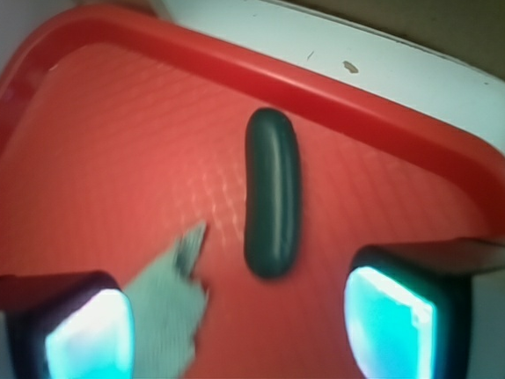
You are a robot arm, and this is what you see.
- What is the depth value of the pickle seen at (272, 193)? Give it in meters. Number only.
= 0.126
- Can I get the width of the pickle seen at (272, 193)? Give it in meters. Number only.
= 0.024
